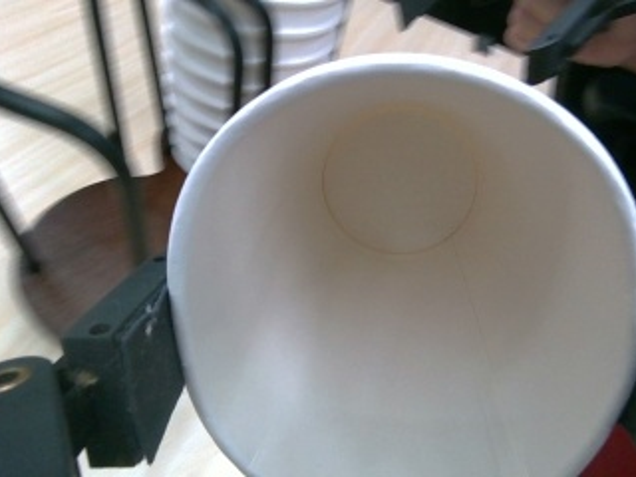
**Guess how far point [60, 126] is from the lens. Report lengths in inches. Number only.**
4

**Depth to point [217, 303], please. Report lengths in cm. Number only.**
9

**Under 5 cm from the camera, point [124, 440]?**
No.

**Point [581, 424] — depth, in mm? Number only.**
73

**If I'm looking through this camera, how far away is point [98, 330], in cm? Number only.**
7

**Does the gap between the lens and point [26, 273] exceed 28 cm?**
No.

